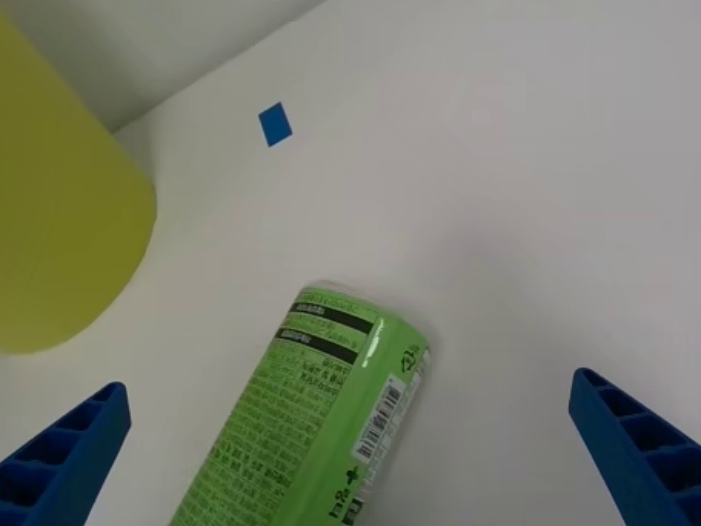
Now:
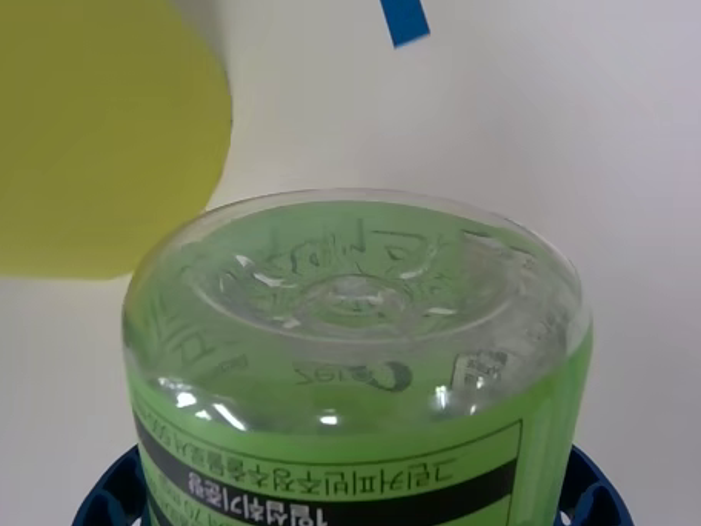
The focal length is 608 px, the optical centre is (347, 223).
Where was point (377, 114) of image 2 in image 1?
[255, 190]
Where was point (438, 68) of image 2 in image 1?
[297, 153]
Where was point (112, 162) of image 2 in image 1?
[47, 217]
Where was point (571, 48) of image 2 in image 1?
[383, 122]
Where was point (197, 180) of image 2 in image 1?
[122, 252]
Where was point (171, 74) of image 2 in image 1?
[98, 167]
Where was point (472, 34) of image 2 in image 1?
[320, 128]
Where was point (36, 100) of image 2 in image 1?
out of view
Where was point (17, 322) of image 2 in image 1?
out of view
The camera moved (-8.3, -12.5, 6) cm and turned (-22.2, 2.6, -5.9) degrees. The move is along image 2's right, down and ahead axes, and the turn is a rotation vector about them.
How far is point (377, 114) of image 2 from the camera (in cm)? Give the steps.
In image 1: (255, 190)
Lens distortion: small
Without the rotation = (255, 190) rotated by (22.2, -2.6, 5.9) degrees = (232, -78)
Disparity in y = -78 - 114 = -192 px
Pixels from centre = -78 - 223 = -301 px
Depth = (focal length * move down - pixels from centre * move ahead) / disparity = (608 * (-12.5) - (-301) * 6) / (-192) = (-7600 - (-1806)) / (-192) = -5794 / (-192) = 30.2 cm
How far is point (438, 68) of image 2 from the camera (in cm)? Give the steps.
In image 1: (297, 153)
Lens distortion: small
Without the rotation = (297, 153) rotated by (22.2, -2.6, 5.9) degrees = (282, -119)
Disparity in y = -119 - 68 = -187 px
Pixels from centre = -119 - 223 = -342 px
Depth = (focal length * move down - pixels from centre * move ahead) / disparity = (608 * (-12.5) - (-342) * 6) / (-187) = (-7600 - (-2052)) / (-187) = -5548 / (-187) = 29.7 cm
